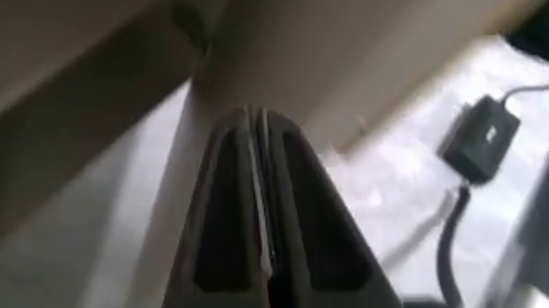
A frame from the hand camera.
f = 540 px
nearer the camera, point <539, 83> or point <82, 307>	point <82, 307>
nearer the camera, point <485, 209> or point <115, 91>	point <115, 91>
nearer the camera, point <388, 207> or point <80, 143>	point <80, 143>
point <450, 267> observed depth	100.7 cm
